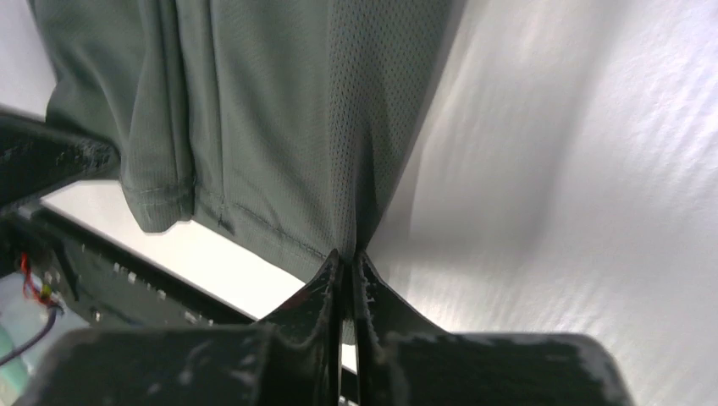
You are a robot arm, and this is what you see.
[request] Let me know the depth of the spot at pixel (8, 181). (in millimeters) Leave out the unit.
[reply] 173
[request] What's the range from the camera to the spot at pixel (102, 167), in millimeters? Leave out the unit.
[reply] 197
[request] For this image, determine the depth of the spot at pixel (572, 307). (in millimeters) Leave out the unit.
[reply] 115
